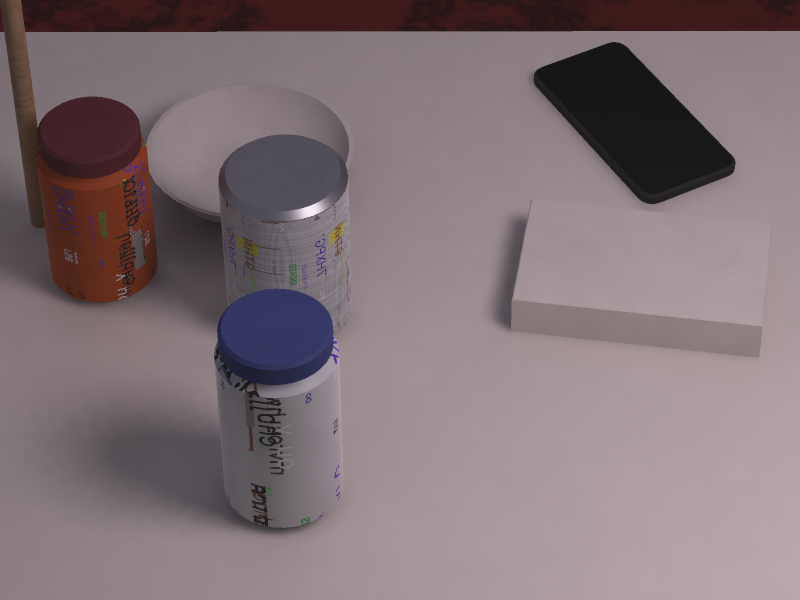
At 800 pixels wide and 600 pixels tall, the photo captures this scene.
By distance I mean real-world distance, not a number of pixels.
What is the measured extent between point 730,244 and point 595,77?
194 millimetres

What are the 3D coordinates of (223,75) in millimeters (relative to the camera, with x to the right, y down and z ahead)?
(-116, -147, 1799)

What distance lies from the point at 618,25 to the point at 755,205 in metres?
1.267

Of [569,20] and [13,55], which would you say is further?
[569,20]

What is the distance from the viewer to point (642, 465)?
1.548m

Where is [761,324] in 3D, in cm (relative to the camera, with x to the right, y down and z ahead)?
(20.9, 1.4, 158.9)

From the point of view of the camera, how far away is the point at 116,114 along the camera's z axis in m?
1.593

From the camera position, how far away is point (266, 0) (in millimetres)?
2984

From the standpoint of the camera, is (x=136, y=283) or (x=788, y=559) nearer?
(x=788, y=559)

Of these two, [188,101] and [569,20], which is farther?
[569,20]

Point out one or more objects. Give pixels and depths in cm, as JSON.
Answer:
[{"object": "jar", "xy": [279, 408], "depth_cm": 144.3}, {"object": "can", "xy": [287, 221], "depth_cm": 154.0}]

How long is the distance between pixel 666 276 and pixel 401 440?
0.624 ft

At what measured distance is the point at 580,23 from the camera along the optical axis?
295.1cm

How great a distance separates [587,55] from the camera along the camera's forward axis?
1.797 metres

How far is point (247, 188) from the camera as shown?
1554 millimetres

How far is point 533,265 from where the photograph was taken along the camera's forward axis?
1.627m

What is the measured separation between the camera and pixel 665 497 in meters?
1.531

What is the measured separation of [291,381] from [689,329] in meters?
0.281
